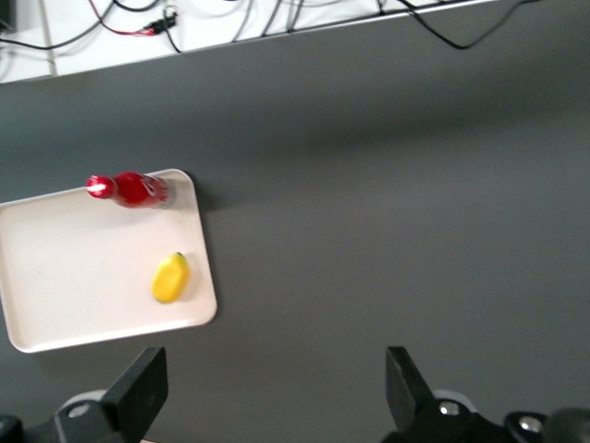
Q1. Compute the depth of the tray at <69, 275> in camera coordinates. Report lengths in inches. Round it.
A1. Maybe 25 inches.

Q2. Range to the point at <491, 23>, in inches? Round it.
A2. Maybe 24 inches.

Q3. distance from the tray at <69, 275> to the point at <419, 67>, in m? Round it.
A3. ~0.70 meters

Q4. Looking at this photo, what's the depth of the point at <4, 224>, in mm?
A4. Roughly 653 millimeters from the viewpoint.

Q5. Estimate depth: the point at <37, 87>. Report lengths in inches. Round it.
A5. Looks like 26 inches.

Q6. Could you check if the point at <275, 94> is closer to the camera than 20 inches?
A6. no

